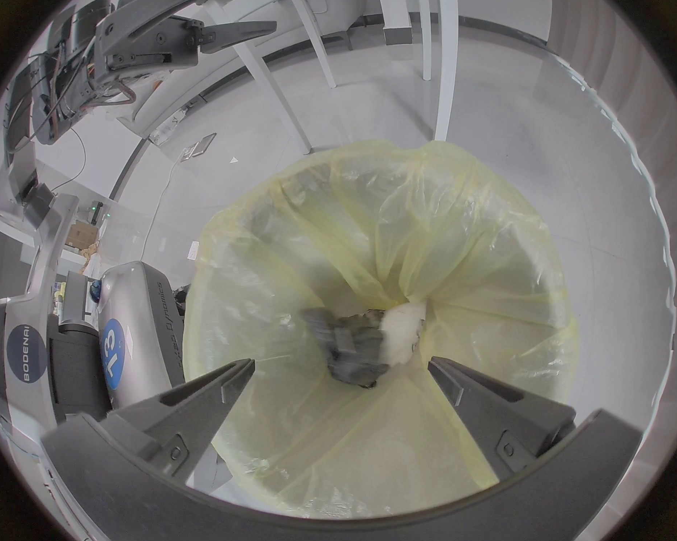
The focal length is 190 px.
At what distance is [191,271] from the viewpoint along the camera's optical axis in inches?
18.92

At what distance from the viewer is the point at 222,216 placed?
122 millimetres

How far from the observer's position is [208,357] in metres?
0.108

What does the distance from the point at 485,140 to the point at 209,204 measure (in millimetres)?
807

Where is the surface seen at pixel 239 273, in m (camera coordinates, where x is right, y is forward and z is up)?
(-0.071, 0.126, -0.002)

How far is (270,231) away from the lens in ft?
0.423

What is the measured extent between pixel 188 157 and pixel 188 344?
3.638 ft

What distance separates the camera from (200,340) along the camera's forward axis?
0.109m

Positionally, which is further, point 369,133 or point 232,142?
point 232,142

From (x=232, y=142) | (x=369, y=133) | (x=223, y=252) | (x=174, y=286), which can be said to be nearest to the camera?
(x=223, y=252)

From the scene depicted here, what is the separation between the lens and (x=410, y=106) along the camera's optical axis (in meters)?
0.397

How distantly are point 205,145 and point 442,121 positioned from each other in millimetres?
999

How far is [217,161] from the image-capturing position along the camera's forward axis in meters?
0.590

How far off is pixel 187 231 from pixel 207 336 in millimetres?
627

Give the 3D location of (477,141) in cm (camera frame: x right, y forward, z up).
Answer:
(32.5, 32.0, 30.3)

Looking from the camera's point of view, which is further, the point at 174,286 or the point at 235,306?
the point at 174,286

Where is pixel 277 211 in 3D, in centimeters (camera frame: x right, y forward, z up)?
(-4.2, 12.3, 4.1)

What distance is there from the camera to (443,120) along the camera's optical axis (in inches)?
10.86

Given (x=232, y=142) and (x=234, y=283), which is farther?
(x=232, y=142)

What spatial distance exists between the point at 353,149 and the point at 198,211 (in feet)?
2.184

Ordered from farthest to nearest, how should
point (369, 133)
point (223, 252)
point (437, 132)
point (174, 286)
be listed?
point (174, 286) > point (369, 133) > point (437, 132) > point (223, 252)

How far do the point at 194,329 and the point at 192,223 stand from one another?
0.618m

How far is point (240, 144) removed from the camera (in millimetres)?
571
